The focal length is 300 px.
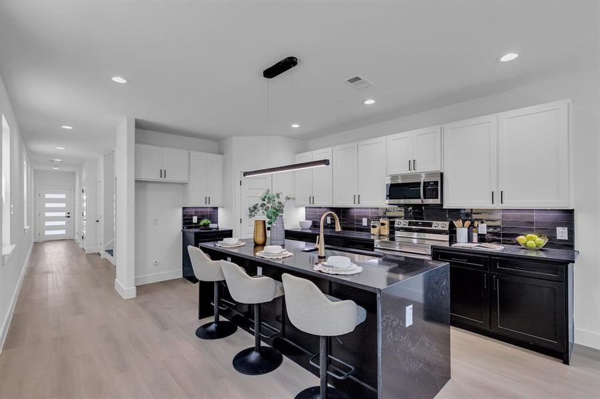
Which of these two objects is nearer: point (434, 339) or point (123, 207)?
point (434, 339)

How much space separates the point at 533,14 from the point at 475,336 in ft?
9.74

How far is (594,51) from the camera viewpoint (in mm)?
2555

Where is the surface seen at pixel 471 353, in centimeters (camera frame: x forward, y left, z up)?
(279, -162, -145)

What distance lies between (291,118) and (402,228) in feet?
7.67

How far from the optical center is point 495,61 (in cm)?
272

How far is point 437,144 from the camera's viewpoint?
378 cm

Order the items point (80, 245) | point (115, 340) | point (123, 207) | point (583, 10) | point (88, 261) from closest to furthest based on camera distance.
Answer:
1. point (583, 10)
2. point (115, 340)
3. point (123, 207)
4. point (88, 261)
5. point (80, 245)

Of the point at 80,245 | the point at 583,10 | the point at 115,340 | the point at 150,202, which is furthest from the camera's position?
the point at 80,245

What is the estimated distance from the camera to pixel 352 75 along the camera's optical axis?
304cm

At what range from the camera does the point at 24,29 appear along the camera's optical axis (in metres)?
2.23

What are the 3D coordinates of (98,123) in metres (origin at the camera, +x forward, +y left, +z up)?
(4.78, 3.26, 1.23)

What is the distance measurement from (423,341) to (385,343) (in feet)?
1.50

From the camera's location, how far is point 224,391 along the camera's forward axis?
226cm

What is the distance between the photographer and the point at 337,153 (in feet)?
16.5

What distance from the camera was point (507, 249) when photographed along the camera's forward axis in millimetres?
3133

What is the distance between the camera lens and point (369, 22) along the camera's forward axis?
2.16 metres

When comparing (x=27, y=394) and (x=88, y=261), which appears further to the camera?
(x=88, y=261)

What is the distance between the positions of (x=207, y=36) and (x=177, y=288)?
406 cm

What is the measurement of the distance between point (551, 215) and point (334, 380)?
284 centimetres

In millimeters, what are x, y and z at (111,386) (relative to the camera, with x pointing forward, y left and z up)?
(2334, 1488, -1475)

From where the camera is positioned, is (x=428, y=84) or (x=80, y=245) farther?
(x=80, y=245)

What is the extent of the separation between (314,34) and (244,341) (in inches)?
116
